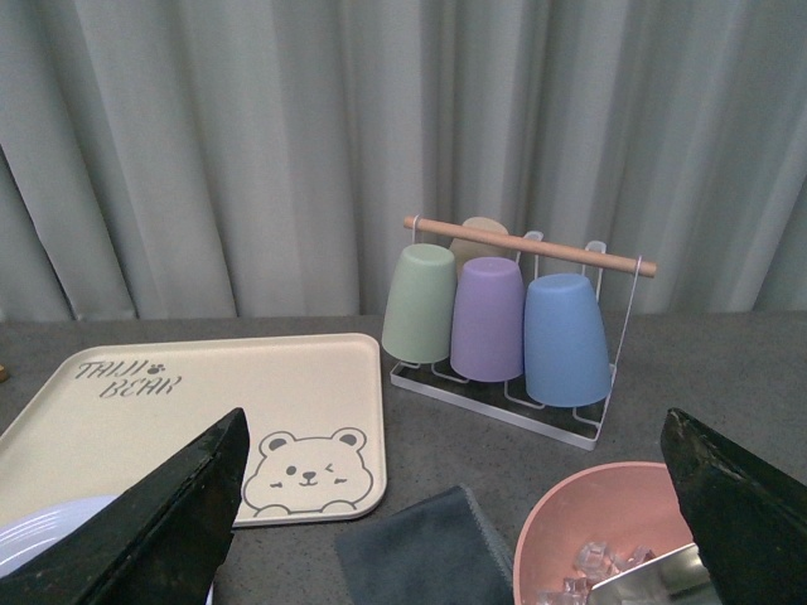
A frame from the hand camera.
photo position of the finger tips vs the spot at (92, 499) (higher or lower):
Higher
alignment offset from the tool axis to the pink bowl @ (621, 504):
Right: 14.5 centimeters, then down: 22.8 centimeters
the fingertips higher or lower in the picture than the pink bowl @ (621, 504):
Higher
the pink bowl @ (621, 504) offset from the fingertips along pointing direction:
16.1 centimeters
